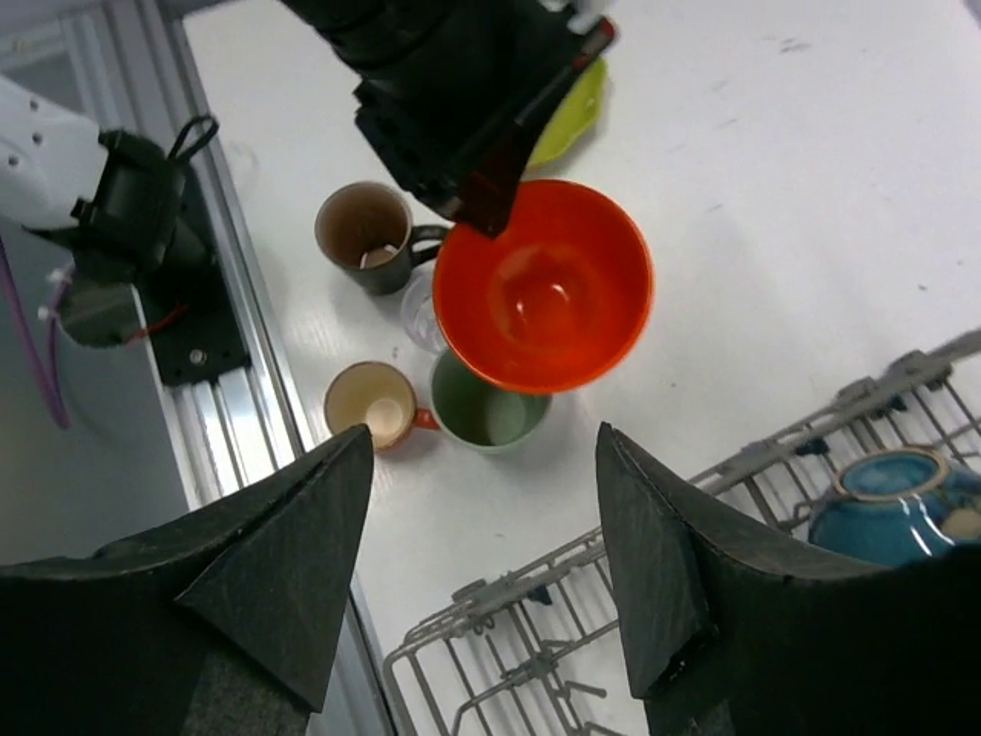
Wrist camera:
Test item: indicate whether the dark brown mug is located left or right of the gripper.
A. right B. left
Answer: B
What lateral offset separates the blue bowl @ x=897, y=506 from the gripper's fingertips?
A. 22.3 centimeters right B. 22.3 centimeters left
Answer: A
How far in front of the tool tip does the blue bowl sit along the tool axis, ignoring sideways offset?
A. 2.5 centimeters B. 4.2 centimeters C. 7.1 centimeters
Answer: C
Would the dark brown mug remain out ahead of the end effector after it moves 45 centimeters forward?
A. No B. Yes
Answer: A
